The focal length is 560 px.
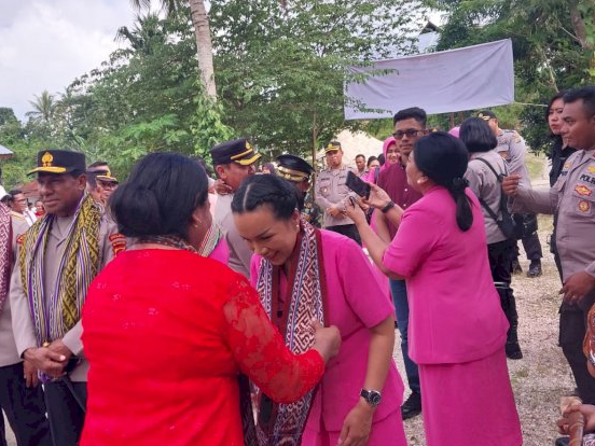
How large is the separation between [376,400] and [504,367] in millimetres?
1036

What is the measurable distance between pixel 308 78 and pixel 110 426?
926cm

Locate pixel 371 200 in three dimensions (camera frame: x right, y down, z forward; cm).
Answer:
(40, -12, 309)

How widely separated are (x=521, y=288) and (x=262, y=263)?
578 centimetres

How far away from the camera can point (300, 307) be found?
1961 millimetres

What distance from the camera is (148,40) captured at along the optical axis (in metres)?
12.0

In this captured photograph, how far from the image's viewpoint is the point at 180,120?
11069 millimetres

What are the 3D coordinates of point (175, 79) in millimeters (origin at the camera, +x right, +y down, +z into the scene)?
(-2483, -2921, 11033)

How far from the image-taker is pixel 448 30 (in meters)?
14.4

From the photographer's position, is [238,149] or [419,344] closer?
[419,344]

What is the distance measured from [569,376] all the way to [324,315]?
11.1ft

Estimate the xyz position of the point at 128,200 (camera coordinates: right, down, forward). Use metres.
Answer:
(-0.47, -0.06, 1.51)

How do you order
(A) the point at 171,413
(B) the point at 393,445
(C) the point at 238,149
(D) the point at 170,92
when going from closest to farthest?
(A) the point at 171,413 → (B) the point at 393,445 → (C) the point at 238,149 → (D) the point at 170,92

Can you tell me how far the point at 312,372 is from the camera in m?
1.63

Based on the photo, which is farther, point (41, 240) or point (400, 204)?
point (400, 204)

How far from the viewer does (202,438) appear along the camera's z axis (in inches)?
56.9

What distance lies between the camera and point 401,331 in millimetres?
4546

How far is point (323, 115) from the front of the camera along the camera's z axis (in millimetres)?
11599

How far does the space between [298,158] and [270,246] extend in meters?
1.51

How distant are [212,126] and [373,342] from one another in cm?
805

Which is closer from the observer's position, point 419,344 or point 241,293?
point 241,293

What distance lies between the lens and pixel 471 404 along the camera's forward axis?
2594mm

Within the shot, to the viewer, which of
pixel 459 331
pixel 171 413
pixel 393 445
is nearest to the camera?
pixel 171 413
